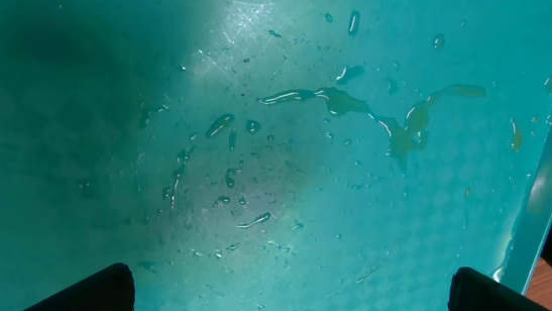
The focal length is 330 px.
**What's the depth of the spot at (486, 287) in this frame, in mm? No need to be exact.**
76 millimeters.

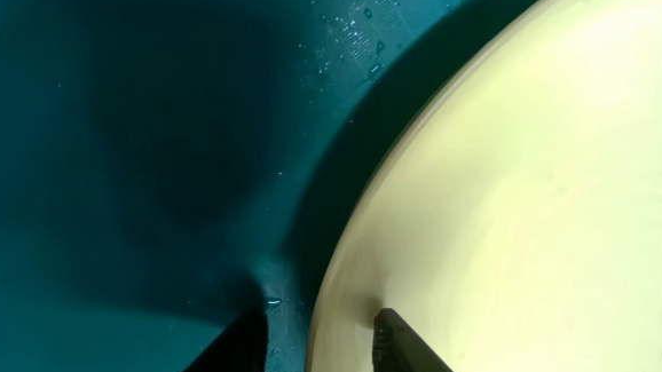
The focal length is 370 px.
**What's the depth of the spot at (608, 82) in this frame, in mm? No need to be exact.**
91 millimeters.

